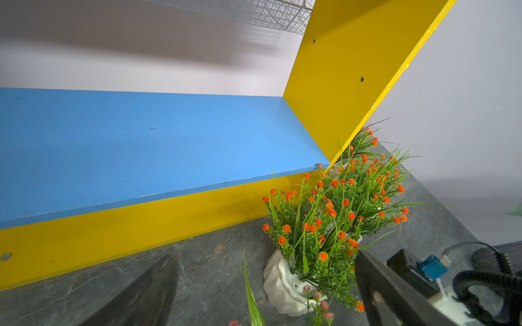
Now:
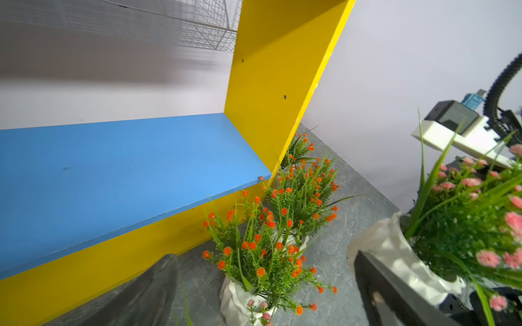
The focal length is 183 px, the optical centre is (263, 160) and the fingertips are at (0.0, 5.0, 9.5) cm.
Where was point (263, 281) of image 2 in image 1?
[323, 267]
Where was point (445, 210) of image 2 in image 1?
out of view
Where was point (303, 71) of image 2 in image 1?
[393, 49]
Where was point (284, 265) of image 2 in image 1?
[344, 257]
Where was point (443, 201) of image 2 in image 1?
out of view
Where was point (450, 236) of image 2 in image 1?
out of view
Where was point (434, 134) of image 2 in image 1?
out of view
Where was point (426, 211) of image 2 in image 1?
out of view
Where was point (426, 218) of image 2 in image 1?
out of view
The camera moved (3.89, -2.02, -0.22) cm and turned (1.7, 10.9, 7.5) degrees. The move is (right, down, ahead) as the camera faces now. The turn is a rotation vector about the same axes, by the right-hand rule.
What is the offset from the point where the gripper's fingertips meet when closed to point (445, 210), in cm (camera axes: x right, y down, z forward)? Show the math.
Match in image 1: out of view, so can't triangulate
Estimated depth ≈ 18.5 cm
Right of the camera ≈ 18.4 cm
Down from the camera ≈ 4.7 cm
From the fingertips = (right, down, depth) - fingertips = (18.4, 4.7, 18.5) - (0.0, 5.0, 9.5) = (18.4, -0.3, 9.0) cm
Between the fingers? no
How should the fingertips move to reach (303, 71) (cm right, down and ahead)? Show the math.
Match in image 1: (393, 49)
Lens distortion: small
With the camera's turn undone = (393, 49) rotated by (-1.7, -10.9, -7.5) degrees = (332, 55)
Shift in x = 332 - 303 = 29 px
Pixels from centre = 332 - 263 = 69 px
Depth = (focal length × move right - pixels from centre × move ahead) / shift = (183 × 3.89 - 69 × (-0.22)) / 29 = (711.87 - (-15.18)) / 29 = 727.05 / 29 = 25.1 cm
Right of the camera ≈ 5.6 cm
Down from the camera ≈ -11.4 cm
From the fingertips = (right, down, depth) - fingertips = (5.6, -11.4, 25.1) - (0.0, 5.0, 9.5) = (5.6, -16.4, 15.6) cm
Between the fingers? no
